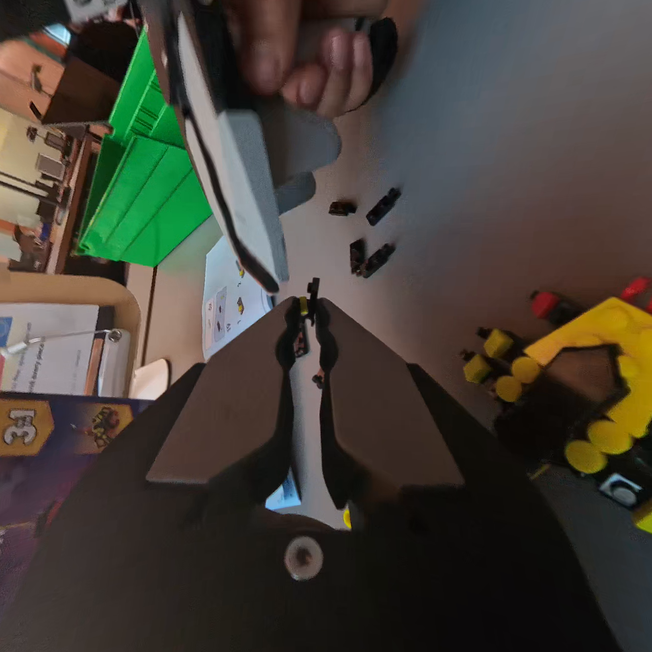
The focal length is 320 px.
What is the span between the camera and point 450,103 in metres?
0.172

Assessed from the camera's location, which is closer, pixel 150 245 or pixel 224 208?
pixel 224 208

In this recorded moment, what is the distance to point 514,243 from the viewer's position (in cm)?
13.6

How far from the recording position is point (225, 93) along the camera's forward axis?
11.6cm

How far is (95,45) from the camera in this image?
7.582 ft

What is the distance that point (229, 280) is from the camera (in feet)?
0.998

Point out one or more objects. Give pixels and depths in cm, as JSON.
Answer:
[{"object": "yellow stud", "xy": [302, 307], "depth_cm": 13.6}, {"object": "green bin", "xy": [139, 197], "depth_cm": 32.8}]

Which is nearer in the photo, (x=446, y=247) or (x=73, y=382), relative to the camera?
(x=446, y=247)

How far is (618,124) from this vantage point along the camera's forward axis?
4.75 inches

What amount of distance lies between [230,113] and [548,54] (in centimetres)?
13.4

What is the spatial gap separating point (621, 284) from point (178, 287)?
0.410m

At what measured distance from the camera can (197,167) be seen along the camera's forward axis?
17.4cm

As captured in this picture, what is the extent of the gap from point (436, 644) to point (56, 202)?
2.555 m

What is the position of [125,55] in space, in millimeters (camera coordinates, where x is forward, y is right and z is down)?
(2310, -1472, -1961)

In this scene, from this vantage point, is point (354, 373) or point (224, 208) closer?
point (354, 373)

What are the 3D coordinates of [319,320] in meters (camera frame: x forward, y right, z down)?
(0.126, -0.003, -0.002)

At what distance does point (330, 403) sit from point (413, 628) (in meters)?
0.045

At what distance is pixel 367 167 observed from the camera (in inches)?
8.09
